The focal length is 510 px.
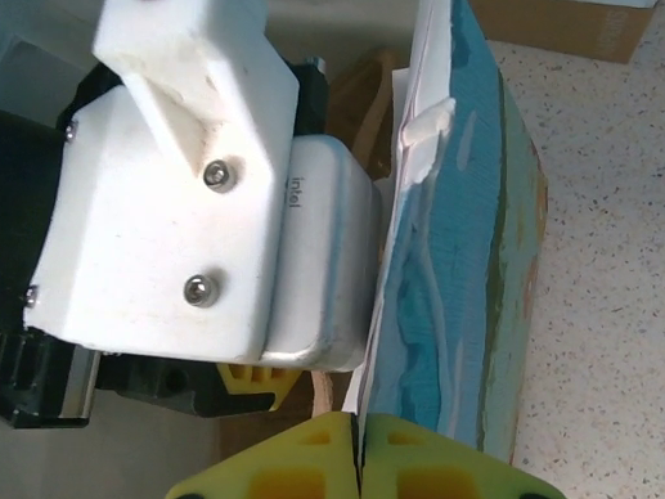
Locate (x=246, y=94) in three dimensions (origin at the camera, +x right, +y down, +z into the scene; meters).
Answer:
(-0.013, -0.024, 0.080)

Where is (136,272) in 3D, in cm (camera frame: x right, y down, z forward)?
(-3.4, 0.4, 9.0)

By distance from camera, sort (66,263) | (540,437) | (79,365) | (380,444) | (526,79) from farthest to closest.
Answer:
(526,79), (540,437), (79,365), (66,263), (380,444)

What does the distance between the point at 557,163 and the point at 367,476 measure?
32.4 cm

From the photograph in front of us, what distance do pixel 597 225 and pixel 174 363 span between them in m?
0.291

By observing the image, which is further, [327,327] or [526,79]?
[526,79]

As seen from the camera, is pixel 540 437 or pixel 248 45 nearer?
pixel 248 45

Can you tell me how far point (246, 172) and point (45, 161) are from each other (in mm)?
65

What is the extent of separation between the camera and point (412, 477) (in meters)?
0.070

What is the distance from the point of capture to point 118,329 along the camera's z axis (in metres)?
0.090

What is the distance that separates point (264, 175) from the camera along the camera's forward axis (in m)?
0.083

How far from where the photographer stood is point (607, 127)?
33.5cm

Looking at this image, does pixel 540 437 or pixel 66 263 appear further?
pixel 540 437

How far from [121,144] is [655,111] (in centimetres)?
35.3

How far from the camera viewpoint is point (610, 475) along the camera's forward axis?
29.2cm

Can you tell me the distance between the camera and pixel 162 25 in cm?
7.4

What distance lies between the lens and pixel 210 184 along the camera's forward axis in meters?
0.085

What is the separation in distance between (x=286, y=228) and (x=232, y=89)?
23 millimetres

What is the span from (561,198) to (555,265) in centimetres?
4.6

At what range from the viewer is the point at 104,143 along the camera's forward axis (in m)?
0.102

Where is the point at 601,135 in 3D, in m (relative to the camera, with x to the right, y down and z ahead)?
(0.184, -0.078, 0.335)

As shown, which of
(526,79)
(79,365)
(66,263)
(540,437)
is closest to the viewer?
(66,263)

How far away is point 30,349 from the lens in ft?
0.442
